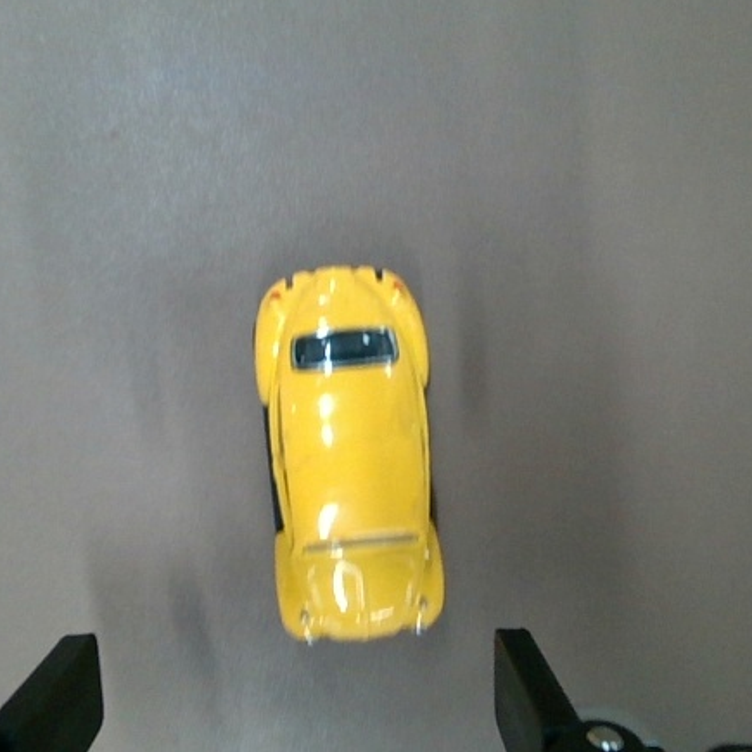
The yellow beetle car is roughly 42 mm across.
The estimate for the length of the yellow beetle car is 104 mm.
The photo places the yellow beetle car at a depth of 168 mm.
